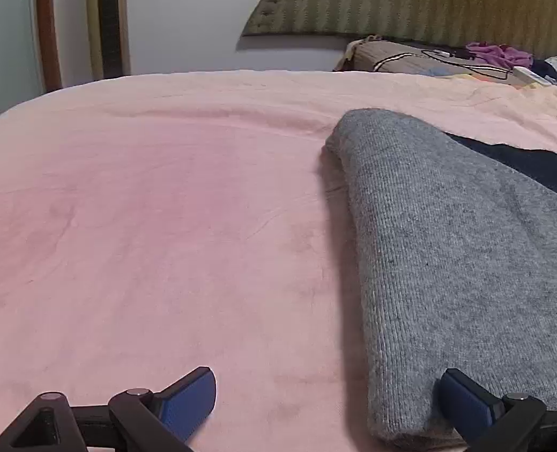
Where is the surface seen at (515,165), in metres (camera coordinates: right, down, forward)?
(0.182, -0.053, 0.271)

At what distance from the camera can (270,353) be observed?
177 mm

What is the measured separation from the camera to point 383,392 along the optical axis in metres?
0.128

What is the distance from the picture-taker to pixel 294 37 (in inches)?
53.21

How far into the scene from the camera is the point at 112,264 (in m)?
0.232

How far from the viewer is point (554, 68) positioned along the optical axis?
1225 mm

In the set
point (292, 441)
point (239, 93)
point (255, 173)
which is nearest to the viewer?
point (292, 441)

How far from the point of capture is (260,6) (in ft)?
4.120

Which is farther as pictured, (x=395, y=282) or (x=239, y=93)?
(x=239, y=93)

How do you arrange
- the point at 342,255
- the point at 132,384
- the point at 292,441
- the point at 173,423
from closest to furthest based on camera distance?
the point at 173,423 → the point at 292,441 → the point at 132,384 → the point at 342,255

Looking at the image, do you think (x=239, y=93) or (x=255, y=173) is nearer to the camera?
(x=255, y=173)

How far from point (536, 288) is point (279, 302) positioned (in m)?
0.139

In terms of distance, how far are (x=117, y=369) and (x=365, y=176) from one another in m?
0.170

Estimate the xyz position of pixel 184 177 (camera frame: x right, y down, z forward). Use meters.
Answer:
(-0.078, -0.041, 0.324)

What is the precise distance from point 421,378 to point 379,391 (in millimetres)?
16

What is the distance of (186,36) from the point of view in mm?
1298

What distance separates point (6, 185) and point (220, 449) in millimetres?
344

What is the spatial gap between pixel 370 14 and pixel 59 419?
59.90 inches

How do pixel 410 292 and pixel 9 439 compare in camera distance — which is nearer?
pixel 9 439

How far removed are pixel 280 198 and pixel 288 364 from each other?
5.71 inches

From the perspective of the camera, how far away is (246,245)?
9.68 inches

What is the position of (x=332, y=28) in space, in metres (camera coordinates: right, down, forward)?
(0.170, -0.725, 1.321)

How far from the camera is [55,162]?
36.5 cm
